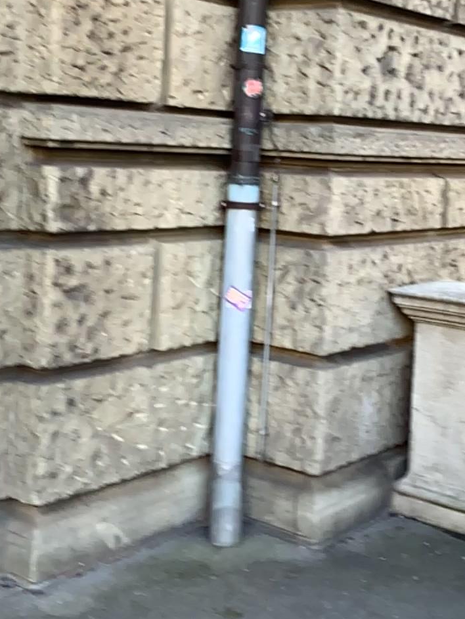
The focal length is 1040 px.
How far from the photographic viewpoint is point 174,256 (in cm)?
441

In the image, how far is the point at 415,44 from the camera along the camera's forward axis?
184 inches

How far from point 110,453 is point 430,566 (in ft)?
4.47

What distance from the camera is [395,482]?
4942 mm

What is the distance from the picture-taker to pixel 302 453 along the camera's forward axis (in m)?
4.54

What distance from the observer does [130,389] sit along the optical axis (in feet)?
14.2

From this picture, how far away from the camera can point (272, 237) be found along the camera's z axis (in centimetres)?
446

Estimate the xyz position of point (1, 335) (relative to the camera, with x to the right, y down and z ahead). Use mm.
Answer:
(-834, 89, 3900)

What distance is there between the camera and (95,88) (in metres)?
3.97

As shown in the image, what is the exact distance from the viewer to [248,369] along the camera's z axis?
4651mm

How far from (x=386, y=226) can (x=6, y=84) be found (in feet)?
6.10

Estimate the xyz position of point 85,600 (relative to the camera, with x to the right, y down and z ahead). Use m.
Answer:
(-0.51, 1.03, 3.89)

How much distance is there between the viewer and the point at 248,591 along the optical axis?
3989 mm

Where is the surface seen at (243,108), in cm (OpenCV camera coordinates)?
(4, -86, 445)
